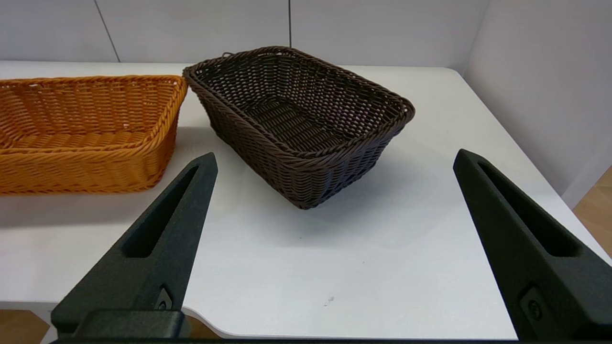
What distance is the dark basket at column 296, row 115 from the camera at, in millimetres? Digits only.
561
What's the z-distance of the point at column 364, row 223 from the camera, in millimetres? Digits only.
378
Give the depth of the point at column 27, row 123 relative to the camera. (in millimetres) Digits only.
502
